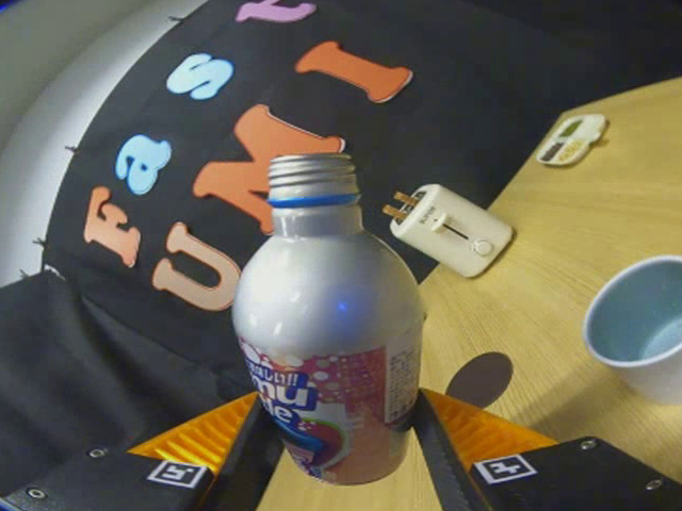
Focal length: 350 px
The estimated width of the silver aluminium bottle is 6.2 centimeters.
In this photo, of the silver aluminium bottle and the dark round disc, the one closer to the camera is the silver aluminium bottle.
